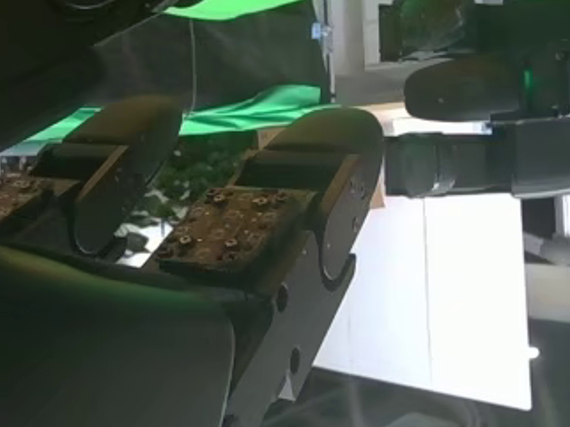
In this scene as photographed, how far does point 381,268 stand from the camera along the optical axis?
8.824ft

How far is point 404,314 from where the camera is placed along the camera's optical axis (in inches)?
104.13

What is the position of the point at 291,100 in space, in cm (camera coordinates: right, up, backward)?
(1.1, 21.1, -126.9)

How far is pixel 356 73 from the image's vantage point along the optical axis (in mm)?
2302

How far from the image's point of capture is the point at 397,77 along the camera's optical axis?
223.5 centimetres

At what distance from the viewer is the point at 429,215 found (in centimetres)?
253.1

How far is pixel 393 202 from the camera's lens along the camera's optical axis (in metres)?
2.628

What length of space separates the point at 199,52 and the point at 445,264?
5.340 feet

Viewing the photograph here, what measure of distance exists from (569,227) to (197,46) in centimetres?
197.2

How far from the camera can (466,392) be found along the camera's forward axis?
251.0 cm

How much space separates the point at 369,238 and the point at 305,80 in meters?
1.492

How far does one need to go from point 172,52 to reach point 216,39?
9.2 centimetres

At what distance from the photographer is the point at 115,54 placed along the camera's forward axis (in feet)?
3.334

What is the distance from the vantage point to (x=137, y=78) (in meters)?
1.045

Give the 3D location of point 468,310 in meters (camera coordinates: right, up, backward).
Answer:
(0.629, -0.329, -2.471)

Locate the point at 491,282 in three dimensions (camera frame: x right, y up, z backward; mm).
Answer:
(692, -226, -2405)
